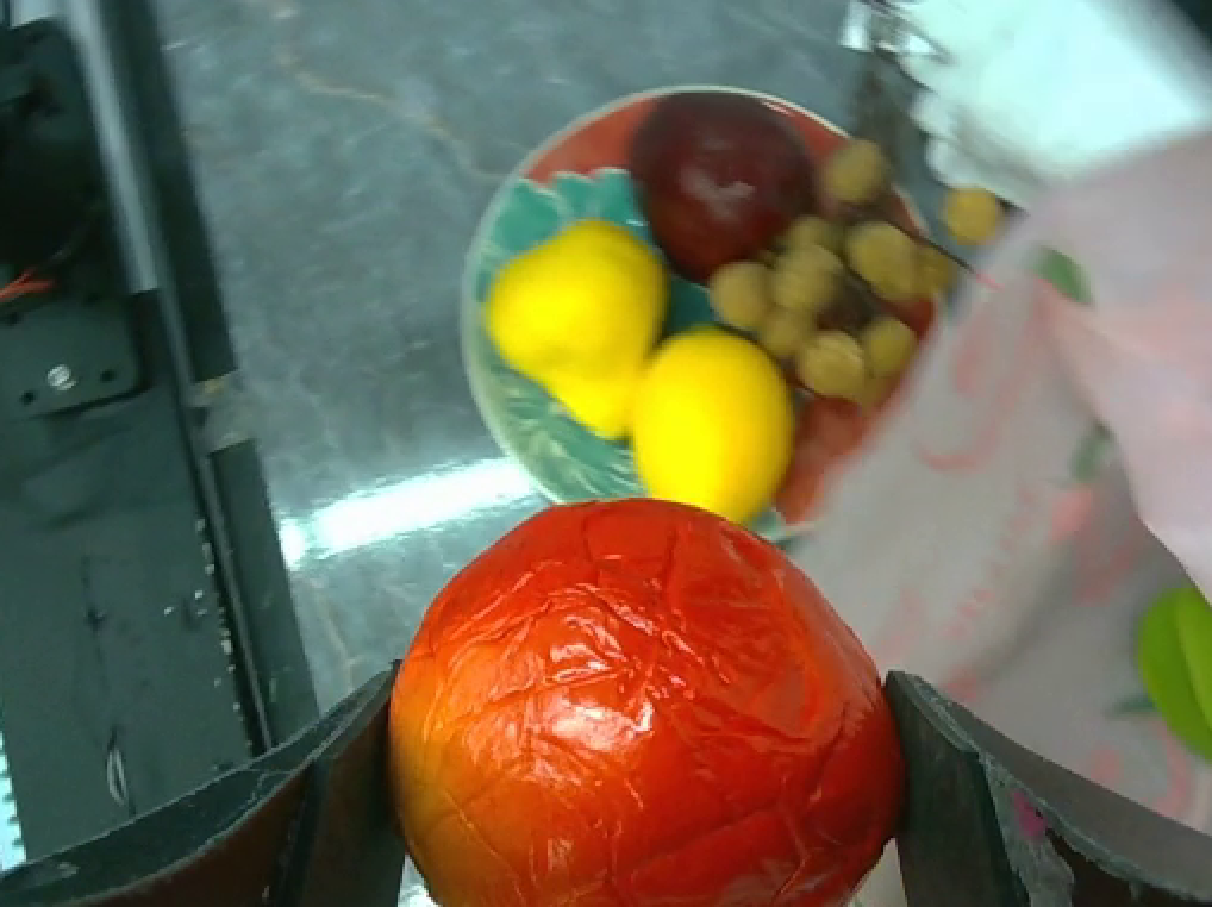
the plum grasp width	7.2 cm
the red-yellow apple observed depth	10.9 cm
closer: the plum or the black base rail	the plum
